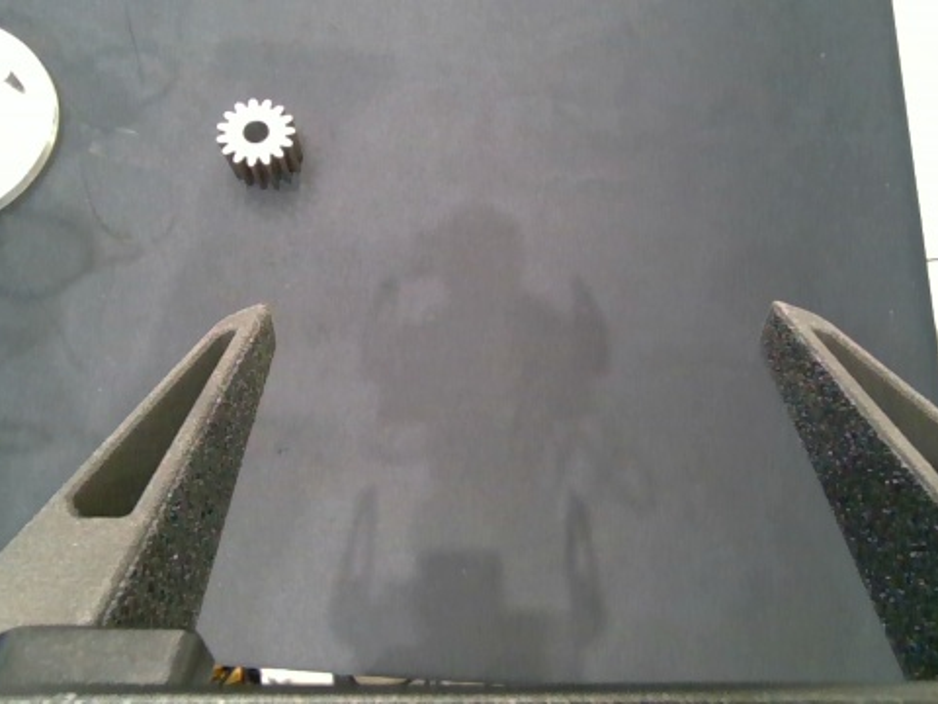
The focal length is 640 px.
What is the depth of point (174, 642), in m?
0.063
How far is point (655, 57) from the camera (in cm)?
40.5
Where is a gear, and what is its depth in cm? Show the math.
Pixel: (258, 137)
Edges: (235, 106), (285, 175)
Size in pixels = √((285 - 235)² + (175 - 106)²) = 85 px
Physical size ≈ 4.5 cm
Depth = focal length · physical size / size in pixels = 640 · 4.5 / 85 = 33.9 cm
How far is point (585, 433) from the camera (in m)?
0.342
